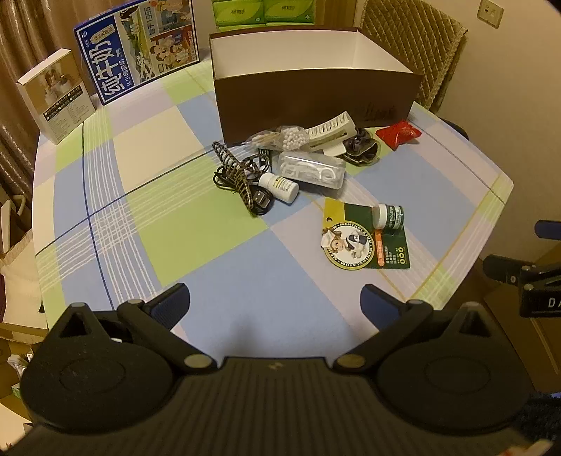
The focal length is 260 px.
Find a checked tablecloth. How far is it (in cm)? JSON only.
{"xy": [245, 267], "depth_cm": 29.4}
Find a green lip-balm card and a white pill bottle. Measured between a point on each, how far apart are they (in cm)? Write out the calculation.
Green lip-balm card: pixel (365, 235), depth ≈ 31.1 cm
White pill bottle: pixel (280, 185), depth ≈ 32.3 cm
Offset across the image ≈ 12.2 cm
Depth offset = 32.3 - 31.1 = 1.2 cm
Total distance = √(offset across the image² + depth offset²) = √(12.2² + 1.2²) = 12.3 cm
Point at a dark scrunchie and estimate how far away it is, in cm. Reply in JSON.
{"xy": [361, 149], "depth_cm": 35.2}
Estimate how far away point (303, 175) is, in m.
0.325
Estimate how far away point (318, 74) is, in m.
0.320
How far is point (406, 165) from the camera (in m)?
0.379
